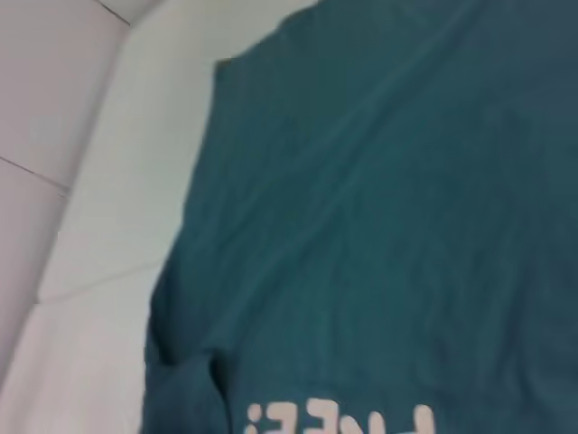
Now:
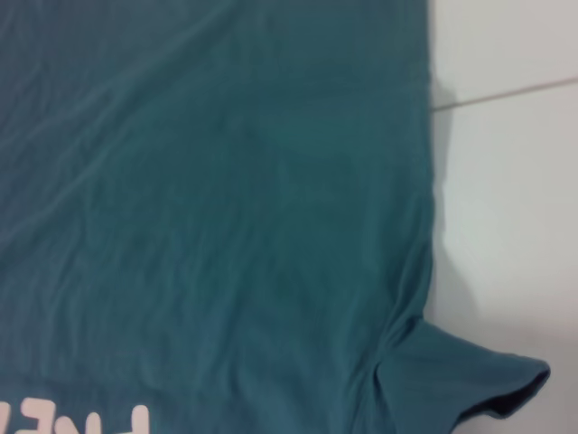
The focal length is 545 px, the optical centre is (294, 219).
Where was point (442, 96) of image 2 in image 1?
out of view
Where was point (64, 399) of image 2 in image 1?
[346, 399]
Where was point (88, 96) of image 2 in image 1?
[334, 125]
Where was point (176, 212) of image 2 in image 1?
[431, 216]
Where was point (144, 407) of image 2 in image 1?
[427, 407]
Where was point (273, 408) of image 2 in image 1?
[574, 407]
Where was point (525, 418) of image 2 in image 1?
out of view
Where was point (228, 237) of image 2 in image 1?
[491, 233]
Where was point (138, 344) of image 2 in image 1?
[410, 345]
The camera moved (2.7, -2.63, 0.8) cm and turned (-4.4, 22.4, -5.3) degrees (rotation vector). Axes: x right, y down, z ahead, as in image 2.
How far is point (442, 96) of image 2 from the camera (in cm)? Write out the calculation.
Same point in image 1: out of view, so can't triangulate
Depth by eye ≈ 35.7 cm
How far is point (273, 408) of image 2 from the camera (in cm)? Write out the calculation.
Same point in image 1: (574, 407)
Lens distortion: small
With the camera's turn undone = (574, 407) rotated by (4.4, -22.4, 5.3) degrees = (323, 357)
Disparity in y = 357 − 408 = -51 px
Pixels from centre = 357 − 219 = 138 px
Depth = (focal length × move down − pixels from centre × move ahead) ÷ disparity = (545 × (-2.63) − 138 × 0.8) ÷ (-51) = (-1433.35 − 110.4) ÷ (-51) = -1543.75 ÷ (-51) = 30.3 cm
